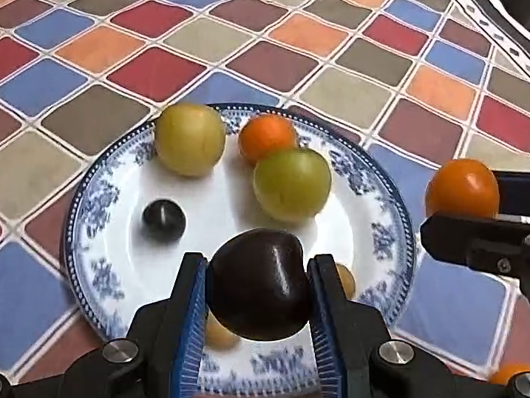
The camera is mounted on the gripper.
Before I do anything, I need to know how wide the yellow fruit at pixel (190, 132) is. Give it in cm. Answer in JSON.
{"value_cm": 4.5}
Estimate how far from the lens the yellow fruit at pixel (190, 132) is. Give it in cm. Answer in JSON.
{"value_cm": 28.2}
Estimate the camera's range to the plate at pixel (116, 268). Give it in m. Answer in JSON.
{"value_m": 0.247}
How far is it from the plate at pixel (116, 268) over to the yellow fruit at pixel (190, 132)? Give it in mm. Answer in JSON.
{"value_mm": 95}
